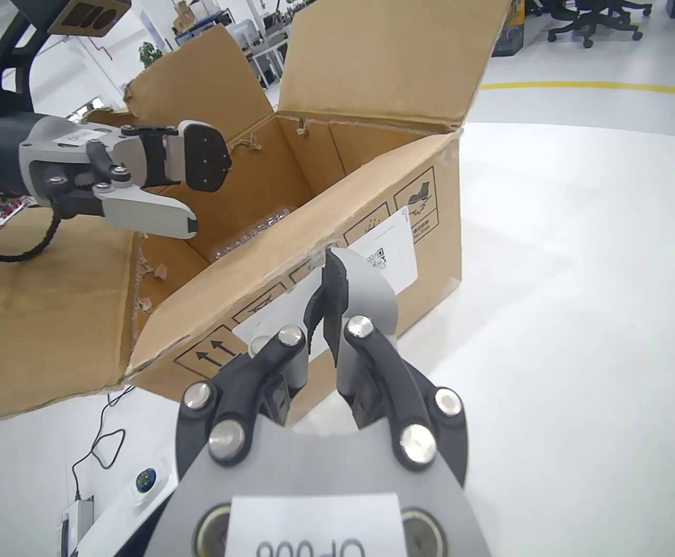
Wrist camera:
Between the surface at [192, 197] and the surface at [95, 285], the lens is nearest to the surface at [95, 285].
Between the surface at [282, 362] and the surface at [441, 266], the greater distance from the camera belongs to the surface at [441, 266].
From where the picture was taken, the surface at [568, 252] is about 23 cm away.
